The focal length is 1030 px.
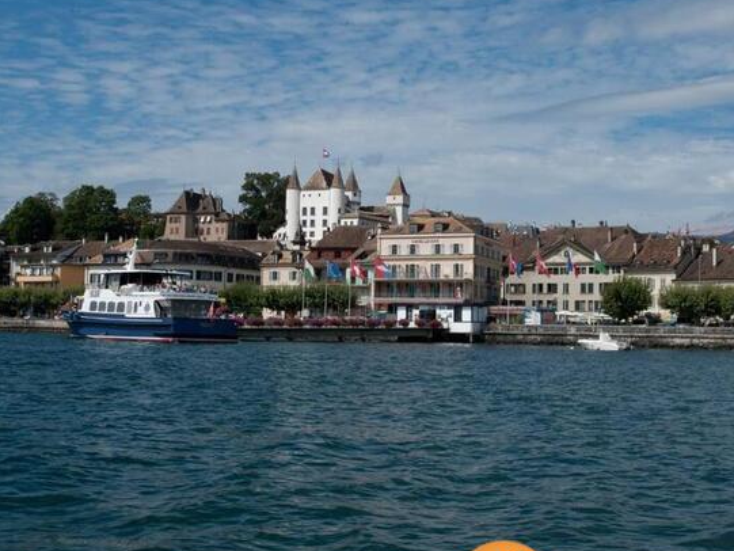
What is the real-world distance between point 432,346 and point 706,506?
193 feet

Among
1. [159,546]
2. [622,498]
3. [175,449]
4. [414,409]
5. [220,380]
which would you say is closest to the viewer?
[159,546]

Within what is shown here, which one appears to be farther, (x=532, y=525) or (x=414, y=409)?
(x=414, y=409)

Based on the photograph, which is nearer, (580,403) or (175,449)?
(175,449)

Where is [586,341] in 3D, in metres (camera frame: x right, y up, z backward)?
(15.51, -4.66, -71.94)

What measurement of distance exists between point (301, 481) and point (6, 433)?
325 inches

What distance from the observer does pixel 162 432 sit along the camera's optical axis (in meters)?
22.7

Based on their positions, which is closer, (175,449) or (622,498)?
(622,498)

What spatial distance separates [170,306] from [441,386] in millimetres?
38112

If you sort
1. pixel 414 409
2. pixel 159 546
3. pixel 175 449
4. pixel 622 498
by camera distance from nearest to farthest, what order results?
1. pixel 159 546
2. pixel 622 498
3. pixel 175 449
4. pixel 414 409

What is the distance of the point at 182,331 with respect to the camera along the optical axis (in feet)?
231

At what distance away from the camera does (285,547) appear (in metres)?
12.8

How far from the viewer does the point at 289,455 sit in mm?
19623

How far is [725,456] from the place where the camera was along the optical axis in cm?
1991

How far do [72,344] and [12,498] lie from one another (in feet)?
187

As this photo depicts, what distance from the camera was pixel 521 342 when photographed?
7948 centimetres

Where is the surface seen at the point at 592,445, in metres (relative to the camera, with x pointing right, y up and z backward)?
(4.67, -3.53, -21.17)

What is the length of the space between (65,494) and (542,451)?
30.2 ft

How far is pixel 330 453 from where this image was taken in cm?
1984

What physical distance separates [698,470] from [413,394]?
609 inches

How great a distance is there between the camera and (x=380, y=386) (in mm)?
36208

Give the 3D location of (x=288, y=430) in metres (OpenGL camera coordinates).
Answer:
(-1.75, -3.47, -23.09)

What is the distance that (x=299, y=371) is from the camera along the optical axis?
43482mm
